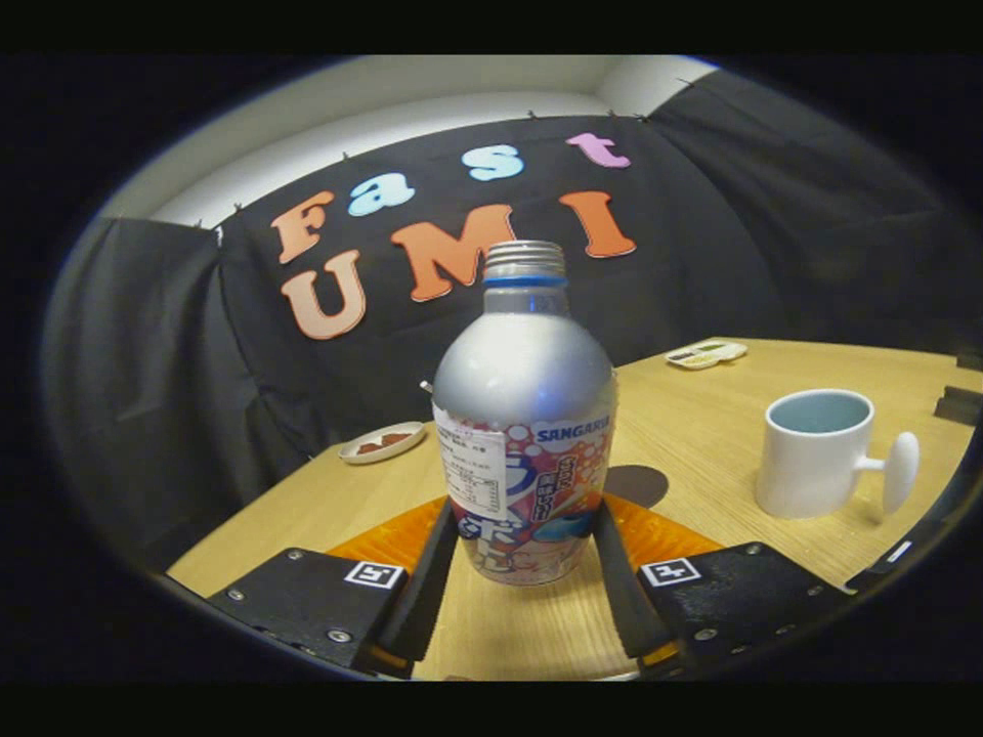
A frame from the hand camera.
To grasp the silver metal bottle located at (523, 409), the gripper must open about 5.8 cm.
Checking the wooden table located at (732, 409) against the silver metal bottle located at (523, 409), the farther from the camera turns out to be the wooden table.
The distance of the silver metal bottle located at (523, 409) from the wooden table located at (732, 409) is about 34.1 cm.
